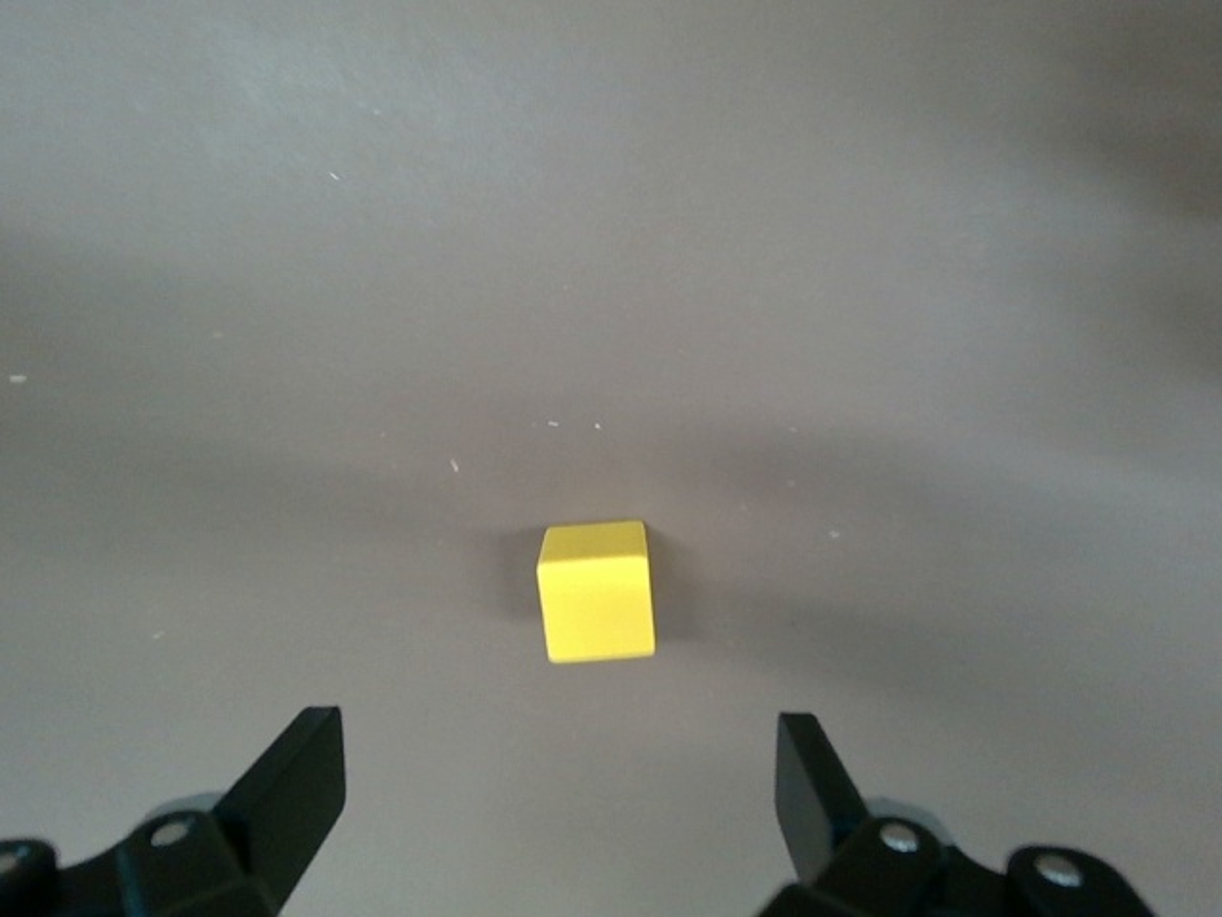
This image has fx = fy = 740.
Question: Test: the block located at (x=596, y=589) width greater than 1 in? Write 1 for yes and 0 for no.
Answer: 1

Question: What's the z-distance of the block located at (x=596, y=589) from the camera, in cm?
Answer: About 33.2 cm.

